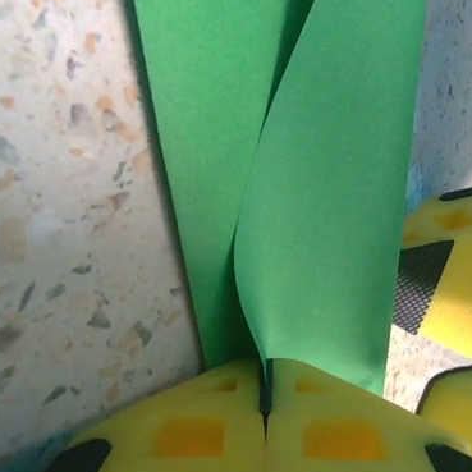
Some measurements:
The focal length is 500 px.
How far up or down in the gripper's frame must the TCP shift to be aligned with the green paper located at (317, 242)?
It's 2.0 centimeters up in the gripper's frame.
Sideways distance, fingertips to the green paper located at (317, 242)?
Just about 1.0 centimeters to the right.
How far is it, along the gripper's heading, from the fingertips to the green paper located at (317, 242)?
Something like 1.9 centimeters.
